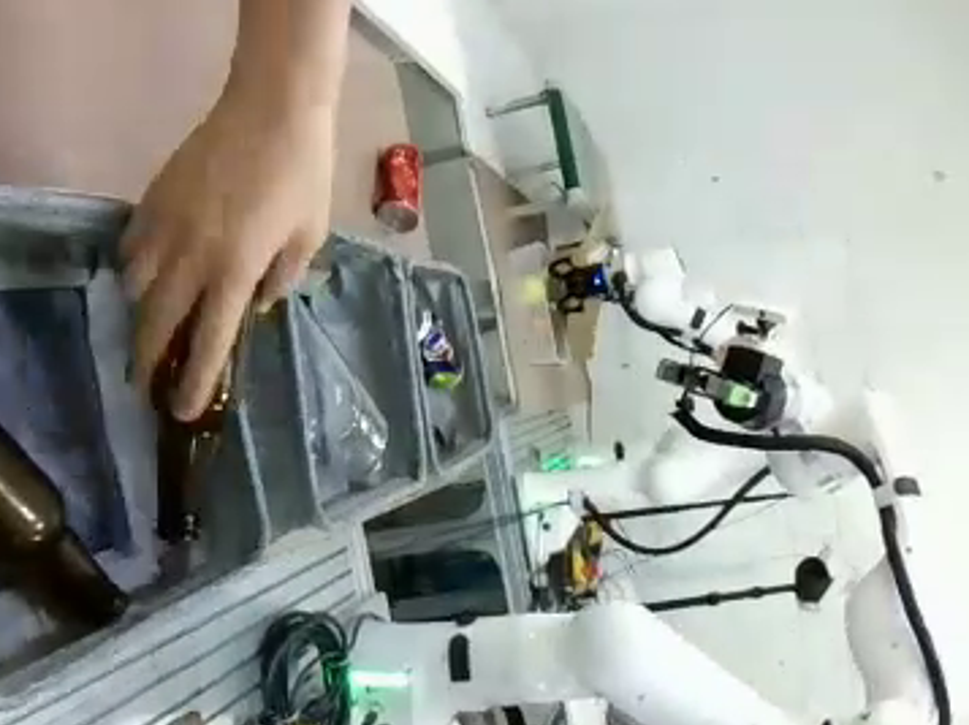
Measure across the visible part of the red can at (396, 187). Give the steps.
Actual size ≈ 11.1 cm
Opposite edges: (396, 145), (396, 232)
Size in the image = 232 - 145 = 87 px
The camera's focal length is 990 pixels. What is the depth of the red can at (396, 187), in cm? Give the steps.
Distance = focal length × actual size / size in the image = 990 × 11.1 / 87 = 126.3 cm
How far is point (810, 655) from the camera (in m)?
3.56
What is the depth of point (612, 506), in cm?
252.1
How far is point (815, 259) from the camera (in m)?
3.44
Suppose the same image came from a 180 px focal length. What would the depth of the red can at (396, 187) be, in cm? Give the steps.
Distance = focal length × actual size / size in the image = 180 × 11.1 / 87 = 23.0 cm
